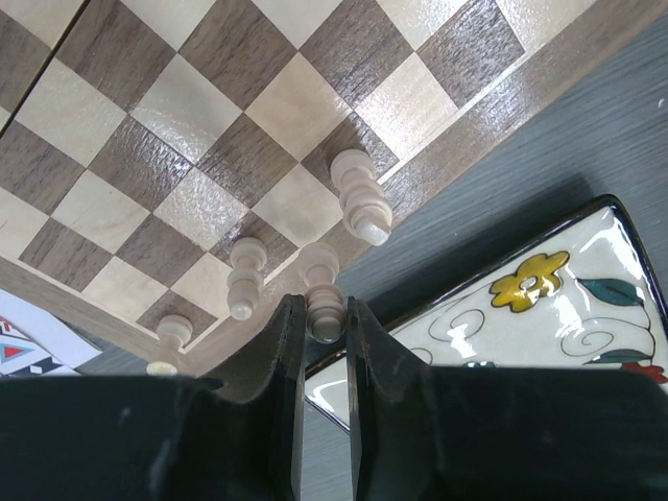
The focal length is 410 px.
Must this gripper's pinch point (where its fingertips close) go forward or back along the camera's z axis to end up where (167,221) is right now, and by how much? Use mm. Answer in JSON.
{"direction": "forward", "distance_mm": 31}

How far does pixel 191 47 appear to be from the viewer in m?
0.142

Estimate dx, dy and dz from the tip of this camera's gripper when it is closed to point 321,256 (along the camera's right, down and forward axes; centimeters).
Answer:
(-0.2, -1.7, 1.8)

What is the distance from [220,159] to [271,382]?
0.119 m

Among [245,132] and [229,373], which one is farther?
[245,132]

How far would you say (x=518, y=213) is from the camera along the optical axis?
0.223m

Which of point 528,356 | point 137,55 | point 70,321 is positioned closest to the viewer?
point 137,55

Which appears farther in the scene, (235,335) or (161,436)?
(235,335)

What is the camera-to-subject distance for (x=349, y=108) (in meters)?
0.160

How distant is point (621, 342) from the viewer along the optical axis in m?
0.269

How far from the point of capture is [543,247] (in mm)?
212

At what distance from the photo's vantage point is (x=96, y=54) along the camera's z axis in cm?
14.1

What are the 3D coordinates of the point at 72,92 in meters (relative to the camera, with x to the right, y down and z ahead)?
(-0.095, -0.058, 0.147)

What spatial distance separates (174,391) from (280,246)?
161 mm

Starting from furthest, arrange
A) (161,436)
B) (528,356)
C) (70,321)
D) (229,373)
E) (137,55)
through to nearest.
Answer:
(528,356)
(70,321)
(137,55)
(229,373)
(161,436)

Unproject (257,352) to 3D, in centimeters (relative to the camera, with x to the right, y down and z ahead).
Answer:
(-1.7, 2.2, 9.0)

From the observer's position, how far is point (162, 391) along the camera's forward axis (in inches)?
1.29

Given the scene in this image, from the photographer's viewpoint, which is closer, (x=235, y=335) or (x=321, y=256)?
(x=321, y=256)

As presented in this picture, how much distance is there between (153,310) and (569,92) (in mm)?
227

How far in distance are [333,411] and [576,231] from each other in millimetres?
185

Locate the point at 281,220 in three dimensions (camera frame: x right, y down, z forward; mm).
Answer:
(-24, -14, 185)

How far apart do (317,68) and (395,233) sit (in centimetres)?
10.1

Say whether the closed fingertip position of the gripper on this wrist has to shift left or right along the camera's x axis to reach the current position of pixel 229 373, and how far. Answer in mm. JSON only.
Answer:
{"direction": "left", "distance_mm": 17}

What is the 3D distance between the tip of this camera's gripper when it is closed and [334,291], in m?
0.007

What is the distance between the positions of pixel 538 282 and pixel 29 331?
29.9 cm

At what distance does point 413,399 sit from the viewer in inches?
1.61

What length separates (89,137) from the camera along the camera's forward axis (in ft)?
0.514
